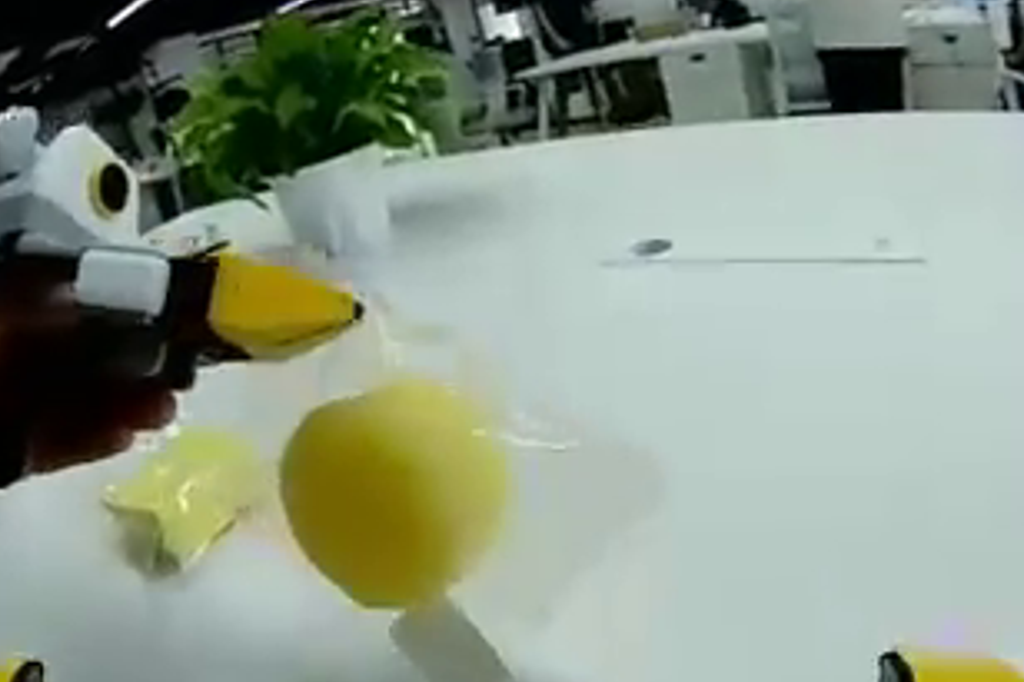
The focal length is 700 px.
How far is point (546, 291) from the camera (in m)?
0.652
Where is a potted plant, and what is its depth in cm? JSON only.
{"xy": [300, 121], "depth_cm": 81.8}
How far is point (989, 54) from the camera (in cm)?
212.4
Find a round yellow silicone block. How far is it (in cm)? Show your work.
Position in the image: (397, 474)
Endpoints: (293, 531), (508, 460)
Span in the image = √((508 − 293)² + (531 − 460)²) = 226 px
Physical span ≈ 7.6 cm
Depth = focal length × physical span / span in the image = 700 × 7.6 / 226 = 23.5 cm
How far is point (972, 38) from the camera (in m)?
2.138
